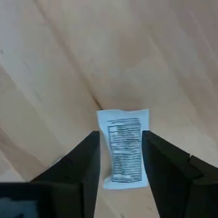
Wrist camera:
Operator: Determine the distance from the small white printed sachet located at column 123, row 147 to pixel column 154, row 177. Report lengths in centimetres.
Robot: around 4.9 centimetres
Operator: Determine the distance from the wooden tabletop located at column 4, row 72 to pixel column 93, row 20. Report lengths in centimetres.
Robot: around 6.8 centimetres
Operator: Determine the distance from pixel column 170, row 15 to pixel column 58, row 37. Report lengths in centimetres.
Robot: around 6.8 centimetres
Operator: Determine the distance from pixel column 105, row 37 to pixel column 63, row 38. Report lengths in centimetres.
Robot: around 2.6 centimetres
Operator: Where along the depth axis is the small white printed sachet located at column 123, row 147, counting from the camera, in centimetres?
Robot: around 13.6 centimetres
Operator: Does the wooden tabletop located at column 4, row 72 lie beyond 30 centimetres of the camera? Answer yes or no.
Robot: no
